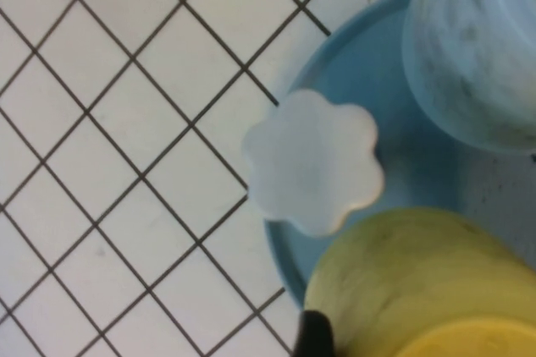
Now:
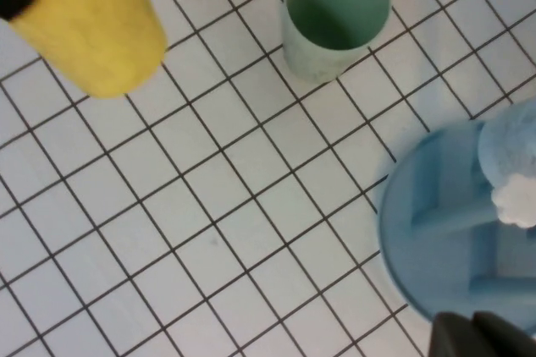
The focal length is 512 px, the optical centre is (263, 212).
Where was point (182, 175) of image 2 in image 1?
[45, 163]
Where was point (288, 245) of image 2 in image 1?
[200, 244]
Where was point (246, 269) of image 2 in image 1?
[149, 285]
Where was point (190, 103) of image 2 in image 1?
[38, 54]
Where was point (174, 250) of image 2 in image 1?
[53, 270]
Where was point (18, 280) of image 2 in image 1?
out of view
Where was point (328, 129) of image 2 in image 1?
[234, 43]
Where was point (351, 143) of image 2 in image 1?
[276, 59]
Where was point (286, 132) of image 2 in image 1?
[172, 65]
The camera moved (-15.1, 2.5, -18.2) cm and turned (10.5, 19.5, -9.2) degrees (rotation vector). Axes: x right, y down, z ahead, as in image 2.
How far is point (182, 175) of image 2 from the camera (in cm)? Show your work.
Match in image 1: (45, 163)
Lens distortion: small
Without the rotation = (45, 163) rotated by (-10.5, -19.5, 9.2) degrees = (-197, 199)
Disparity in x = -197 - 182 = -379 px
Pixels from centre = -197 - 263 = -460 px
Depth = (focal length * move right - pixels from centre * move ahead) / disparity = (512 * (-15.1) - (-460) * (-18.2)) / (-379) = (-7731.2 - 8372) / (-379) = -16103.2 / (-379) = 42.5 cm
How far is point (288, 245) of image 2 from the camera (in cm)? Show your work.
Match in image 1: (200, 244)
Lens distortion: small
Without the rotation = (200, 244) rotated by (-10.5, -19.5, 9.2) degrees = (-11, 322)
Disparity in x = -11 - 288 = -299 px
Pixels from centre = -11 - 263 = -274 px
Depth = (focal length * move right - pixels from centre * move ahead) / disparity = (512 * (-15.1) - (-274) * (-18.2)) / (-299) = (-7731.2 - 4986.8) / (-299) = -12718 / (-299) = 42.5 cm
